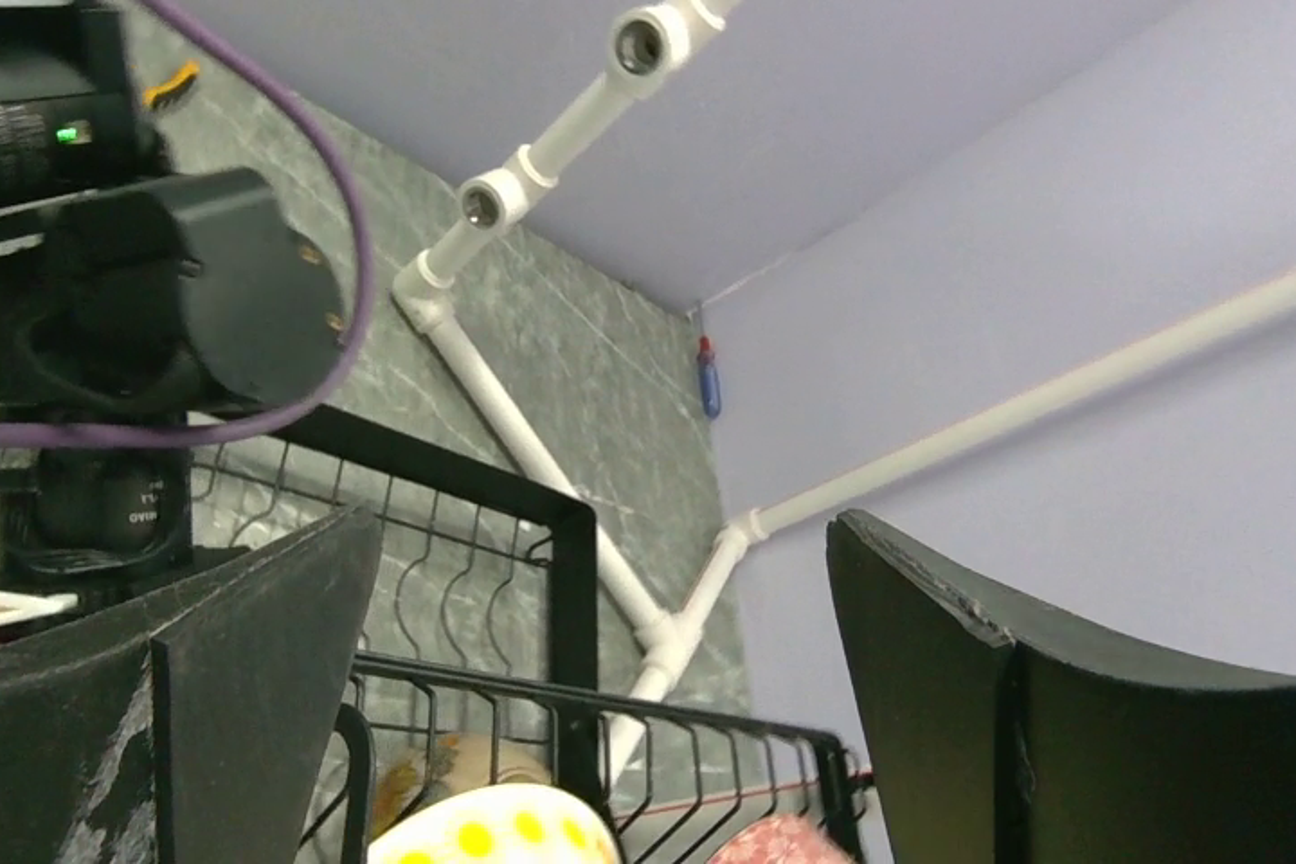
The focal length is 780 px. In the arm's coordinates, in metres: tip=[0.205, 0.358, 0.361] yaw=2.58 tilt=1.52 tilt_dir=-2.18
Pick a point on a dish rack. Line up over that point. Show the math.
Dish rack: pixel (476, 647)
Going straight down, the gripper lands at: (78, 794)
Gap right in the picture ≈ 0.204 m
Gap up in the picture ≈ 0.125 m
Picture right, in the arm's axes = (cos(yaw), sin(yaw)) = (cos(2.58), sin(2.58)) = (-0.846, 0.533)
Picture up, in the arm's axes = (-sin(yaw), cos(yaw)) = (-0.533, -0.846)
Move = gap right · picture right + gap up · picture up = 0.204 · (-0.846, 0.533) + 0.125 · (-0.533, -0.846) = (-0.239, 0.003) m
Target = tip + move = (0.205, 0.358) + (-0.239, 0.003) = (-0.034, 0.361) m
Distance to move = √((-0.239)² + 0.003²) = 0.239 m
Lined up already (within 0.02 m)? 0.239 ≥ 0.02, so no
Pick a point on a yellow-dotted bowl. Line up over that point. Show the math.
Yellow-dotted bowl: pixel (524, 823)
Going straight down, the gripper lands at: (78, 794)
Gap right in the picture ≈ 0.056 m
Gap up in the picture ≈ -0.034 m
Picture right, in the arm's axes = (cos(yaw), sin(yaw)) = (cos(2.58), sin(2.58)) = (-0.846, 0.533)
Picture up, in the arm's axes = (-sin(yaw), cos(yaw)) = (-0.533, -0.846)
Move = gap right · picture right + gap up · picture up = 0.056 · (-0.846, 0.533) + (-0.034) · (-0.533, -0.846) = (-0.029, 0.059) m
Target = tip + move = (0.205, 0.358) + (-0.029, 0.059) = (0.176, 0.417) m
Distance to move = √((-0.029)² + 0.059²) = 0.066 m
Lined up already (within 0.02 m)? 0.066 ≥ 0.02, so no
